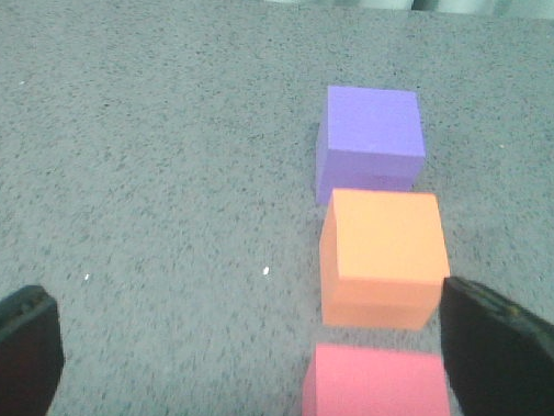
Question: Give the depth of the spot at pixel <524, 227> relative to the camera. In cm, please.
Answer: 38.3 cm

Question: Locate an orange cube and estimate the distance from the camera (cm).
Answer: <382, 256>, 28.7 cm

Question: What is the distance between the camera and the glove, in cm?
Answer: glove not visible

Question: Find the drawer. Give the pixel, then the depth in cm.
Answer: not in view

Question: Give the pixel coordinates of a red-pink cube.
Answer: <380, 411>

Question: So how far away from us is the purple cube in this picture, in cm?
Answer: 34.0 cm

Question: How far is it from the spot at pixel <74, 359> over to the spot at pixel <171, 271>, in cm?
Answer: 7.6 cm

